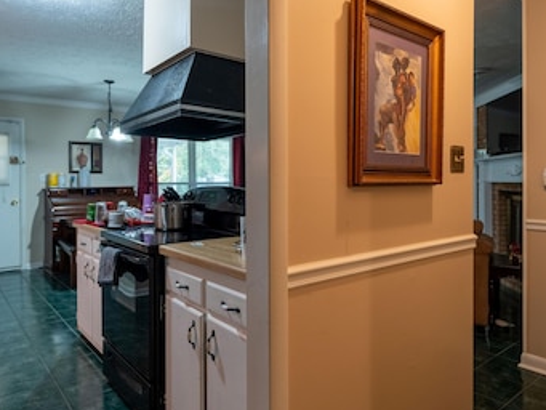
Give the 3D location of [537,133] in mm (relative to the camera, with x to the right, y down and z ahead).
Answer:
(1692, -460, 2545)

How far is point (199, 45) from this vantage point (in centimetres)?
218

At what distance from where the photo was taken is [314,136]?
127 centimetres

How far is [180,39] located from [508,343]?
304cm

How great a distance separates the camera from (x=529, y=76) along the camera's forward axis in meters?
2.54

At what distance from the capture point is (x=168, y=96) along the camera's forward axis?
7.38 ft

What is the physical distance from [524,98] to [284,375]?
244 centimetres

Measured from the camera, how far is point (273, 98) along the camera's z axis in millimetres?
1149

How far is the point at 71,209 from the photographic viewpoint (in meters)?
5.29

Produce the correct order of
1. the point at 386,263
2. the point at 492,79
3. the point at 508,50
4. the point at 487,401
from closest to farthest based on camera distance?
the point at 386,263 → the point at 487,401 → the point at 508,50 → the point at 492,79

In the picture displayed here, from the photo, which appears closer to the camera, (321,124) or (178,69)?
(321,124)

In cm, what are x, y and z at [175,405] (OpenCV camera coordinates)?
(-45, 92, 192)

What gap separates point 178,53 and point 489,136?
13.9 feet

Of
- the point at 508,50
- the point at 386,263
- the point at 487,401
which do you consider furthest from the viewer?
the point at 508,50

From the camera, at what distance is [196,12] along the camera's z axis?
213cm

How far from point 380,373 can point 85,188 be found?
5208mm

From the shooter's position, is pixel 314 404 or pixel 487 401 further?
pixel 487 401

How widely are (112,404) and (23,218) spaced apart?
13.7 feet

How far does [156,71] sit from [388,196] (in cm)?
182

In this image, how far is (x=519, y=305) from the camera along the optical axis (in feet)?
12.1

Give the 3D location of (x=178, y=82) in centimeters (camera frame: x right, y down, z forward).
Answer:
(-52, -68, 222)

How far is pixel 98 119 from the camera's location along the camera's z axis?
235 inches
